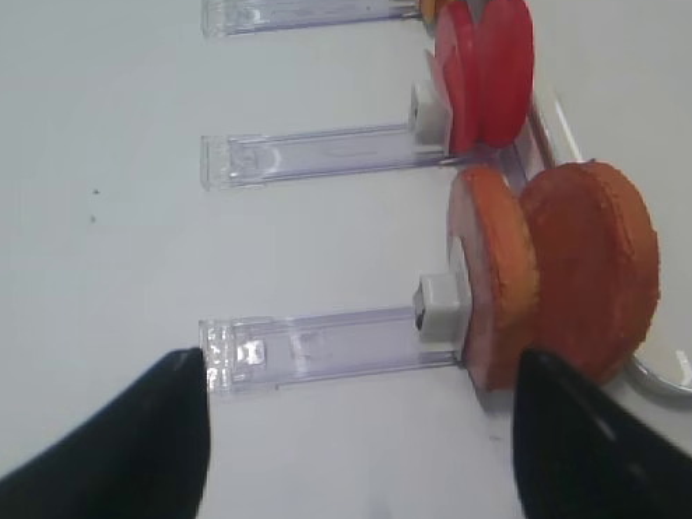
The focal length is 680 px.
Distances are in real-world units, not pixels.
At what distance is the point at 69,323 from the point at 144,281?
0.137ft

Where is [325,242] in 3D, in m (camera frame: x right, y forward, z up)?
(-0.012, 0.380, 0.009)

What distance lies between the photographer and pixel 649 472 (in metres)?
0.08

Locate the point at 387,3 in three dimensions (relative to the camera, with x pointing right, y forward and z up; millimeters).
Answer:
(31, 490, 187)

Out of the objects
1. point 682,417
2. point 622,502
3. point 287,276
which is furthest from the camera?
point 287,276

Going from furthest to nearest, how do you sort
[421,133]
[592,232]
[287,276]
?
[421,133] → [287,276] → [592,232]

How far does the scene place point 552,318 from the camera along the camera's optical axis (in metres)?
0.31

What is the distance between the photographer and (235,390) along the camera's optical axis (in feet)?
1.10

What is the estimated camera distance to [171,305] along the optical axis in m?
0.36

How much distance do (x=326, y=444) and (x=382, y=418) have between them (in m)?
0.03

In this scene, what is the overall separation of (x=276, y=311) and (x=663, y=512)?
0.966 feet

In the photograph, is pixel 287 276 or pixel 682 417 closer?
pixel 682 417

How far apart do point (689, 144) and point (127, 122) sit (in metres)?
0.35

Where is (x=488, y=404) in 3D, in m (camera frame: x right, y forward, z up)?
(0.067, 0.329, -0.068)

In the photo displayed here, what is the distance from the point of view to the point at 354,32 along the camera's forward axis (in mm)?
474

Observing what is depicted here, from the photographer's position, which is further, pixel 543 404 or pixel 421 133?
pixel 421 133

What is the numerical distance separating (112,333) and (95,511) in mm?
293

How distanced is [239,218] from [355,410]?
0.13 metres

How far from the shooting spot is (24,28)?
0.48m

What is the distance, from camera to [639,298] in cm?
26.5

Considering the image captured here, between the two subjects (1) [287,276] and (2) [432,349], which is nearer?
(2) [432,349]

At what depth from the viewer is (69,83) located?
45.3 centimetres

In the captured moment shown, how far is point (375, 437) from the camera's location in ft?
1.05
